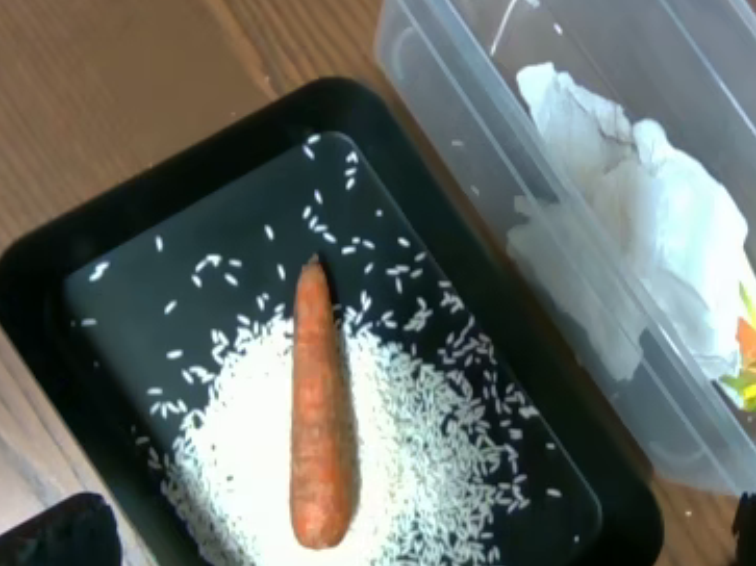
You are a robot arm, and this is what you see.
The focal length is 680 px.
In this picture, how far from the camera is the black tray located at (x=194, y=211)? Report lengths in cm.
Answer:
Around 32.4 centimetres
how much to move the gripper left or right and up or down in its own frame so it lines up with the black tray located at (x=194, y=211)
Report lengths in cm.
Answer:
11.0 centimetres to the left, 3.7 centimetres down
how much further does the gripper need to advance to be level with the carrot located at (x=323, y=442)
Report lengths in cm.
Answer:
Around 16.2 centimetres
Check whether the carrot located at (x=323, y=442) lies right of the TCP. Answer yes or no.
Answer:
No
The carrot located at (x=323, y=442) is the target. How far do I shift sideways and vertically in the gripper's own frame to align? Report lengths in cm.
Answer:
4.3 centimetres to the left, 11.6 centimetres down
